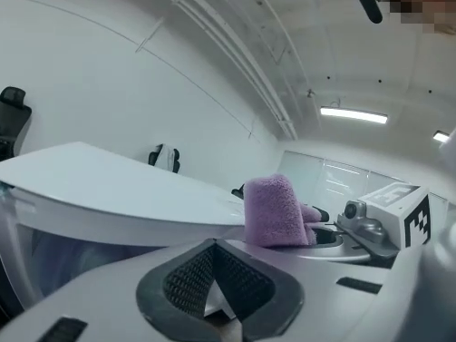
Determine whether the purple cloth near [274, 222] is narrower than 82 mm.
Yes.
please estimate depth for the purple cloth near [274, 222]
Roughly 100 mm.
